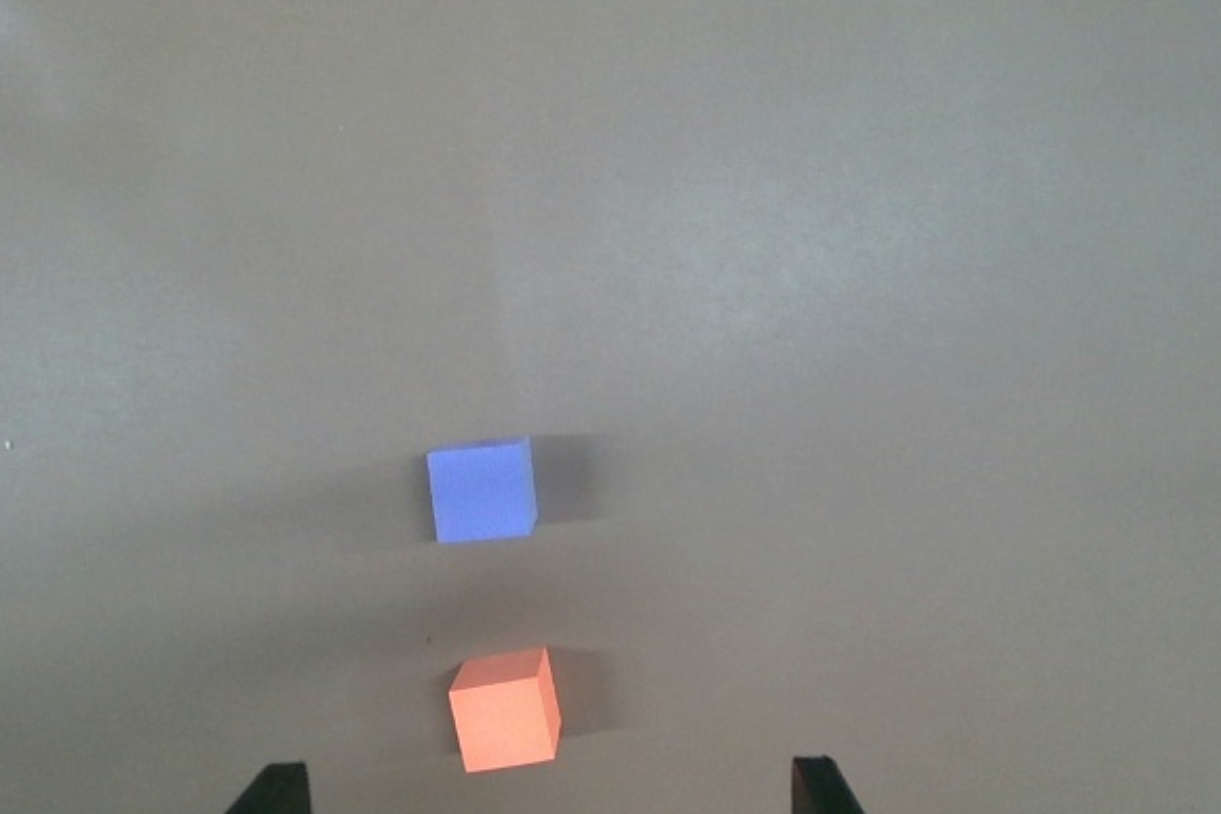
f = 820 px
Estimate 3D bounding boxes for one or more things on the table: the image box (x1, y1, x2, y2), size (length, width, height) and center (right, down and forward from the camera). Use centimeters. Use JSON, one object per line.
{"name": "orange cube", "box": [449, 647, 561, 772], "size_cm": [6.8, 6.7, 6.1], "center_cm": [-7.0, 20.6, 56.0]}

